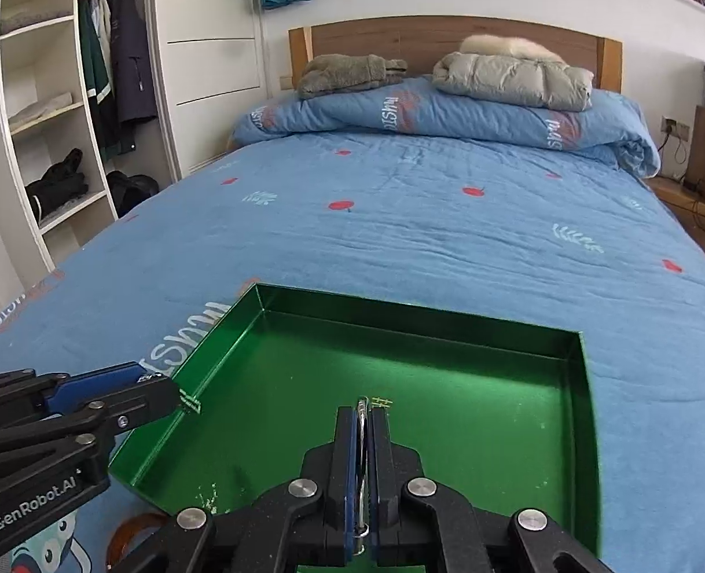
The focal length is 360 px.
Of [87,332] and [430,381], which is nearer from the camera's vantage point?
[430,381]

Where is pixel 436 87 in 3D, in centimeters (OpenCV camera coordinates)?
(27.7, -68.1, 105.3)

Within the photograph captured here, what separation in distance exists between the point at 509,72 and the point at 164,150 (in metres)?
1.367

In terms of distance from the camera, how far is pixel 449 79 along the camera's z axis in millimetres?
995

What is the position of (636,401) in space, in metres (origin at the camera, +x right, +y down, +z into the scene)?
(0.240, 0.090, 0.218)

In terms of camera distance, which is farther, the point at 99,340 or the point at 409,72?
the point at 409,72

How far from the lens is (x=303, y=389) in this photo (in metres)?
0.265

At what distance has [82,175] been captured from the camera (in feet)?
3.451

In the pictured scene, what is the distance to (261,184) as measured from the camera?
0.745 m

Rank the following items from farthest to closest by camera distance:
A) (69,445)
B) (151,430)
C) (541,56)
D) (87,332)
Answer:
1. (541,56)
2. (87,332)
3. (151,430)
4. (69,445)

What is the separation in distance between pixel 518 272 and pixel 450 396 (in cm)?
21.9

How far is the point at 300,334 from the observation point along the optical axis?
31.7 centimetres

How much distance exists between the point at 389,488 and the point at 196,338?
30.4 cm

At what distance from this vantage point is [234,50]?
1.453 meters

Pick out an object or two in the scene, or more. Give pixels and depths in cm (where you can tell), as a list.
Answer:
- band (190, 405)
- wardrobe (51, 103)
- amber bangle (132, 531)
- shallow green tray (587, 421): 18.8 cm
- thin silver bangle (362, 450)

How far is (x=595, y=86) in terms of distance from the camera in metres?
1.097

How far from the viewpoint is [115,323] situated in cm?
36.8

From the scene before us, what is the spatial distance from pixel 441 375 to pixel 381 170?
594mm
